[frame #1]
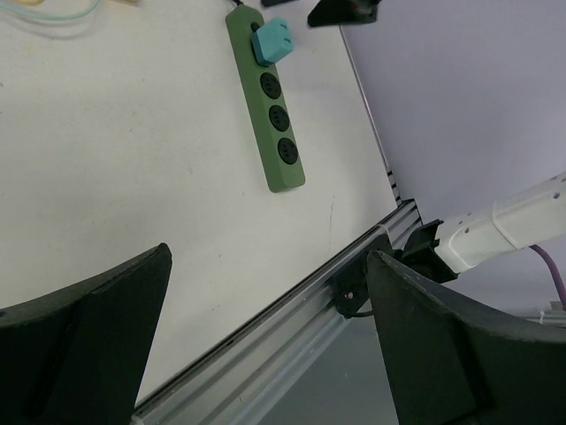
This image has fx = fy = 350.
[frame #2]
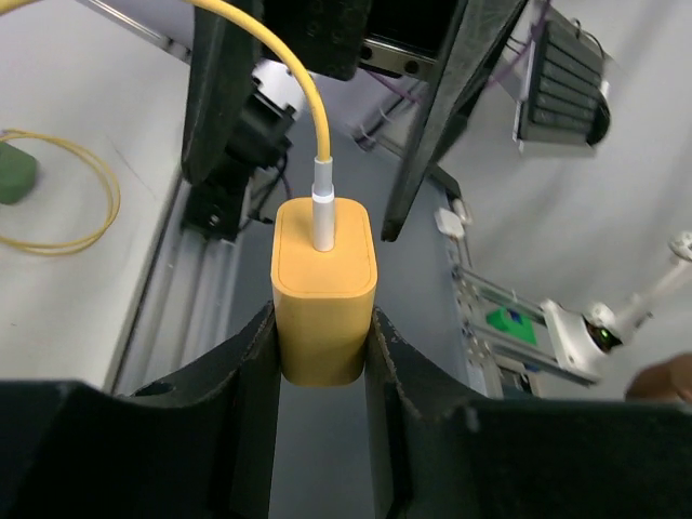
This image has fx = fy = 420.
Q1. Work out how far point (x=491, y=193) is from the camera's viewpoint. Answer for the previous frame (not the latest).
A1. Estimated at 27.1 inches.

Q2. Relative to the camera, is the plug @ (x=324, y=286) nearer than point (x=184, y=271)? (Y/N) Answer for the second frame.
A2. Y.

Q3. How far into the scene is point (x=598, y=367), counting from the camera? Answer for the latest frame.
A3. It's about 35.1 inches away.

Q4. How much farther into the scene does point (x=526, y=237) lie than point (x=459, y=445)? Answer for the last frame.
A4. About 43.8 inches further away.

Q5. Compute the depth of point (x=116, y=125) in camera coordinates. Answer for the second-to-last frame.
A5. About 12.9 inches.

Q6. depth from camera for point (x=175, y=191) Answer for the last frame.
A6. Roughly 20.8 inches.

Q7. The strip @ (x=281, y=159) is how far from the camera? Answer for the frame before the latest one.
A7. Maybe 17.6 inches.

